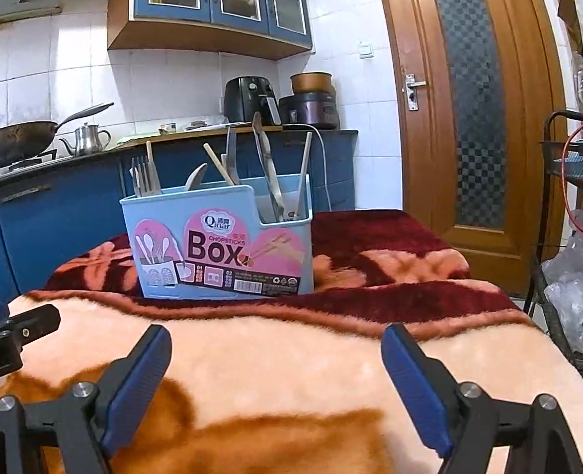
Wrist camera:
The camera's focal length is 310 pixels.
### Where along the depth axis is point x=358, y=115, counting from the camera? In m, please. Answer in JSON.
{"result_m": 1.565}

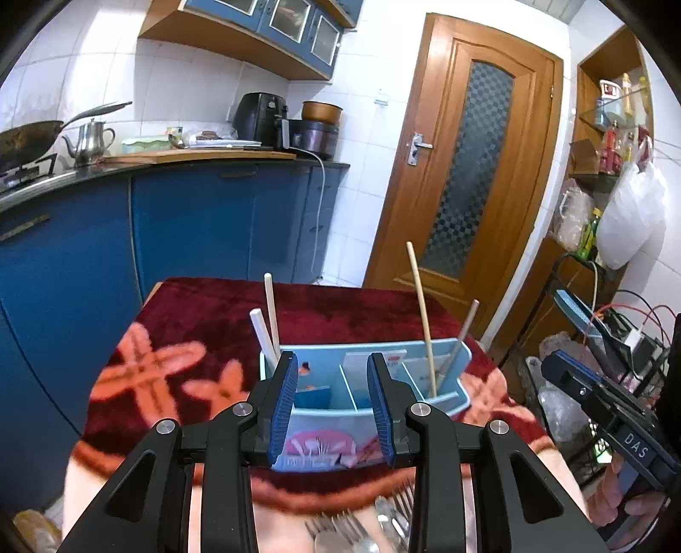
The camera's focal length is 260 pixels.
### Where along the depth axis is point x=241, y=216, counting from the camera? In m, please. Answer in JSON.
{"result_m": 0.837}

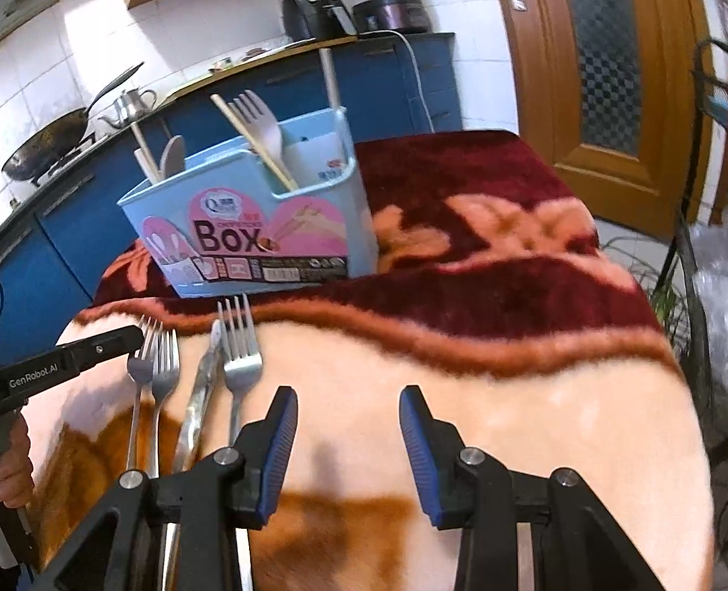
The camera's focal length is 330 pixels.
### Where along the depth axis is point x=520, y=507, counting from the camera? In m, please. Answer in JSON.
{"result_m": 0.063}

